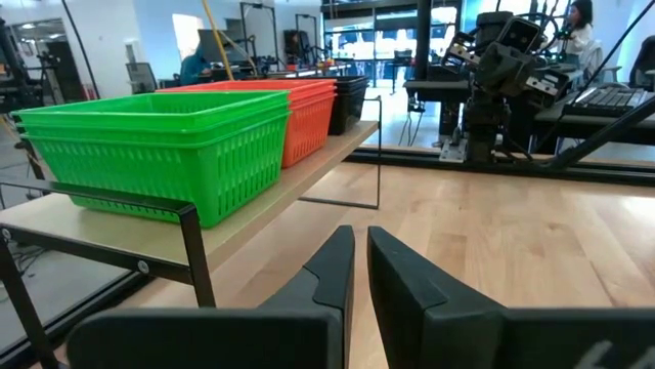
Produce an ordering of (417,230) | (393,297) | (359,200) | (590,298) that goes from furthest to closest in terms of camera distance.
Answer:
(359,200) → (417,230) → (590,298) → (393,297)

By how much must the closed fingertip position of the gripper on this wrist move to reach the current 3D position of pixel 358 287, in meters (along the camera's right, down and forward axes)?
(0.023, 0.096, 0.272)

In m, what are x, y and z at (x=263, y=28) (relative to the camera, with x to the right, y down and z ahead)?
(-0.788, -1.881, 3.894)

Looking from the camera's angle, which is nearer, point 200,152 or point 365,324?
point 200,152

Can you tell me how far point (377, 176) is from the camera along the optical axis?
0.719 metres

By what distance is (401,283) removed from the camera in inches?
2.77

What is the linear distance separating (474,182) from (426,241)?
0.847 feet

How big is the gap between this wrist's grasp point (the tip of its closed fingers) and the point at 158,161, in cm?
14.8

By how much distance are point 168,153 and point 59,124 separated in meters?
0.088

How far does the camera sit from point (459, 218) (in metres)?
0.521

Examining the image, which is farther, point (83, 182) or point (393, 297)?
point (83, 182)

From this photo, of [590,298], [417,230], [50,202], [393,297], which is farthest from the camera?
[417,230]

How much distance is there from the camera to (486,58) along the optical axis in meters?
0.514

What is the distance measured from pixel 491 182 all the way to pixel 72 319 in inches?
26.79

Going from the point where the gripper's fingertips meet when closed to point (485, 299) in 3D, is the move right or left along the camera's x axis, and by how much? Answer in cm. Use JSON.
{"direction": "right", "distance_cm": 1.9}

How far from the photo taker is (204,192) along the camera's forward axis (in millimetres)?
199

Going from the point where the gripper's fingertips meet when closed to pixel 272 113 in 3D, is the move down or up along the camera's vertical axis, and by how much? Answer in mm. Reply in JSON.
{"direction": "up", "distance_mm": 75}

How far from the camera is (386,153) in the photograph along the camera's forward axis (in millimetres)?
806

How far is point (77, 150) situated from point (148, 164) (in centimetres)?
6.0

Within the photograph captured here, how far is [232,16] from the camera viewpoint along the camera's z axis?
3.909 m

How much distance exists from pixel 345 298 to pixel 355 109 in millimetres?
443

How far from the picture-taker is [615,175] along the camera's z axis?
0.617 metres

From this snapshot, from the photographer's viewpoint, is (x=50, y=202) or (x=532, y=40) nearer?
(x=50, y=202)

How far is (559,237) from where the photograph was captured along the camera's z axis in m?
0.455

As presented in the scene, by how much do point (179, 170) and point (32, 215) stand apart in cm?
15.2

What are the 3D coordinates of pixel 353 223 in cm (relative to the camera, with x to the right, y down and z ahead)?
(3.7, 5.7, 52.3)

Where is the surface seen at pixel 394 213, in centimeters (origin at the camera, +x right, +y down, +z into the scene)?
(10.7, 4.3, 55.1)
